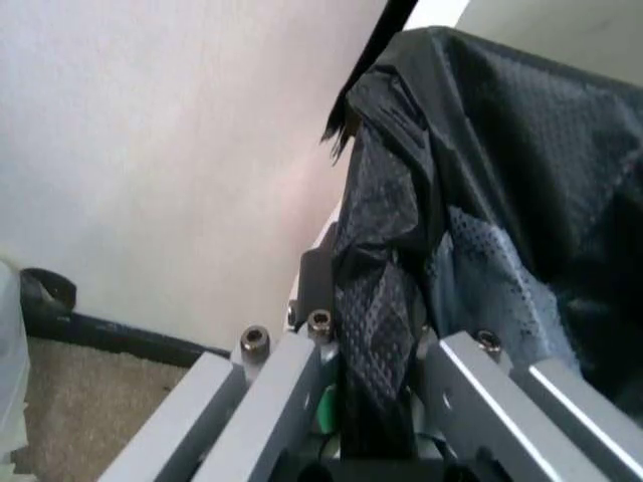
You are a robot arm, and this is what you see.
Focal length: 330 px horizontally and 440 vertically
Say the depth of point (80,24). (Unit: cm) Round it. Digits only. 27
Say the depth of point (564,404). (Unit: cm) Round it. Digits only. 7
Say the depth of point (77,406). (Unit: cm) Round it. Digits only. 45
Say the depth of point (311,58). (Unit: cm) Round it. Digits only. 29
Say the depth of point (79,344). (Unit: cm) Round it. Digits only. 49
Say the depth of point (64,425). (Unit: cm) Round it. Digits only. 43
